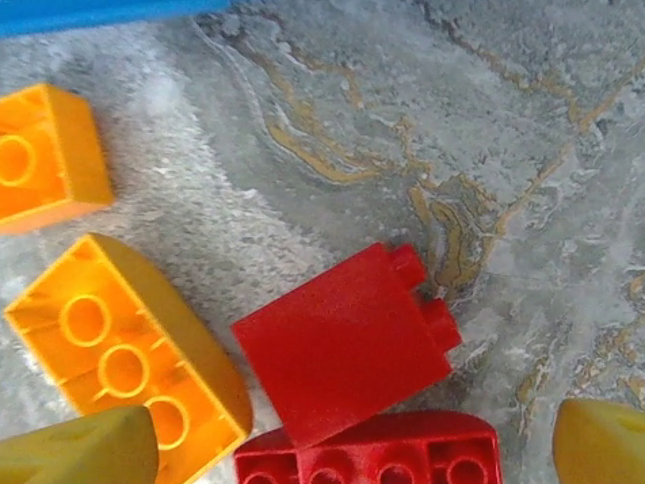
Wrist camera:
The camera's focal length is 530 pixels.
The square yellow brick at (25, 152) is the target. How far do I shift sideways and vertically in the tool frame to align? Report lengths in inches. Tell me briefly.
Move 3.4 in left and 1.2 in up.
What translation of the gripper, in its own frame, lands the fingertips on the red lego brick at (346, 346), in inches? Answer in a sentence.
The move that takes the tool tip to the red lego brick at (346, 346), in its own frame, is 0.1 in left, 0.0 in up and 0.9 in forward.
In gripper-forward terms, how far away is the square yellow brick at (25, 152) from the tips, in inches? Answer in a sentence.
Moving straight along its axis, the tool tip reaches the level of the square yellow brick at (25, 152) after 2.6 in.
